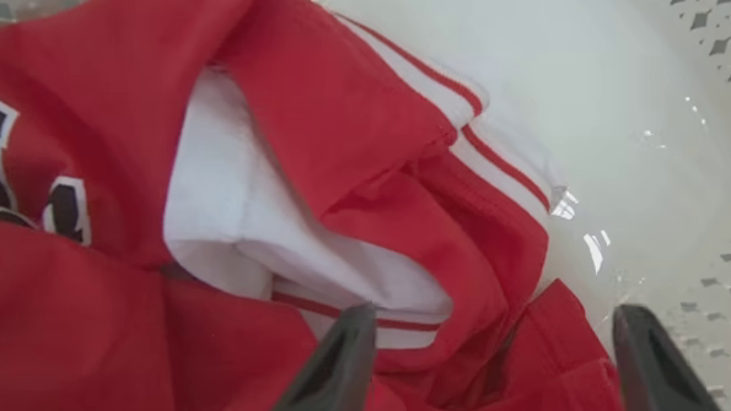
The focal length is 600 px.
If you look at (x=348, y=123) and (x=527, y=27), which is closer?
(x=348, y=123)

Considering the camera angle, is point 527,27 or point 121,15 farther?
point 527,27

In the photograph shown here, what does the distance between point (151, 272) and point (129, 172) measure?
1.17 inches

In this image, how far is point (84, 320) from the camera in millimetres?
163

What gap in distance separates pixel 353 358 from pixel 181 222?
9.3 cm

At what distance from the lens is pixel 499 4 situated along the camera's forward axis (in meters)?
0.252

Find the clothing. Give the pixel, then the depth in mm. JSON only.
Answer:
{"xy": [74, 388], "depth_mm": 153}

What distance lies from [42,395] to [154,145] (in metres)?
0.069

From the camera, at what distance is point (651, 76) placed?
22.5 cm

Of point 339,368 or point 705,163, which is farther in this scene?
point 705,163

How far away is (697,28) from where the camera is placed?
20.6cm

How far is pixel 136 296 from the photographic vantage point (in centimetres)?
17.8

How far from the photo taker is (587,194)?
0.229 metres

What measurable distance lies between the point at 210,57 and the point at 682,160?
0.167m

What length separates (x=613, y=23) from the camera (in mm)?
234

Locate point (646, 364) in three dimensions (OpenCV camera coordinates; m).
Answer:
(0.044, 0.025, 0.085)

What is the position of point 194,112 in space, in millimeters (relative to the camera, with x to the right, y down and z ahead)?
(-43, -24, 173)

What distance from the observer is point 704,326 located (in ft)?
0.552
